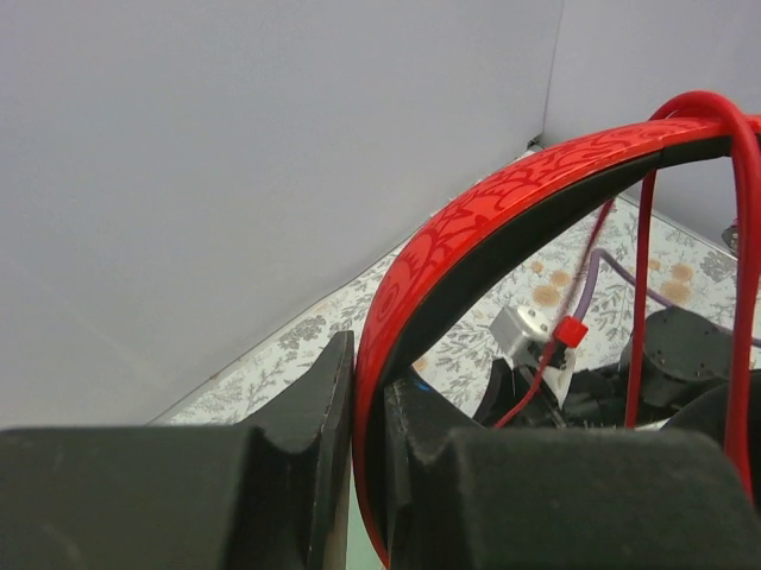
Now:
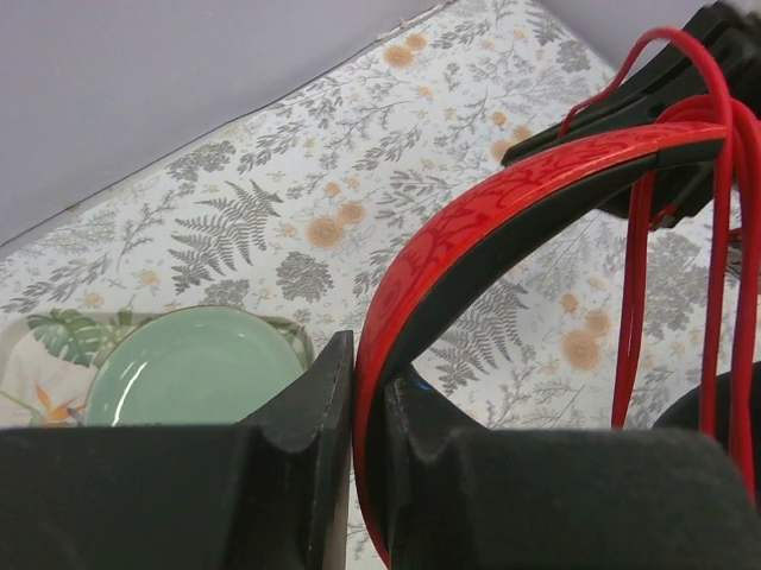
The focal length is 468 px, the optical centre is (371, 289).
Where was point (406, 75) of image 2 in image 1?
hidden
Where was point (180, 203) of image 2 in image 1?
[287, 367]
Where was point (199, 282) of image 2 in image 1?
hidden
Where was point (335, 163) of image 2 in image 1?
hidden
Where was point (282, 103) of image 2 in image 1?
[359, 280]
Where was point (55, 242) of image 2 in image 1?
[203, 404]
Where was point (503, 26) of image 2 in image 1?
hidden
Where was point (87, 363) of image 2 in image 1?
hidden
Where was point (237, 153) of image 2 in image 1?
[327, 324]
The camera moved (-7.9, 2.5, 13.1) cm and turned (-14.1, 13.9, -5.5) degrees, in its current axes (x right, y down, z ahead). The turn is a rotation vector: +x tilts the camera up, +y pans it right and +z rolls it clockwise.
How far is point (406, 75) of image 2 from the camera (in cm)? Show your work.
Match in image 1: hidden, so can't triangulate
Estimated depth ≈ 62.9 cm
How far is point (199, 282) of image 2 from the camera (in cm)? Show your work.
Match in image 1: hidden, so can't triangulate
Estimated depth ≈ 49.4 cm
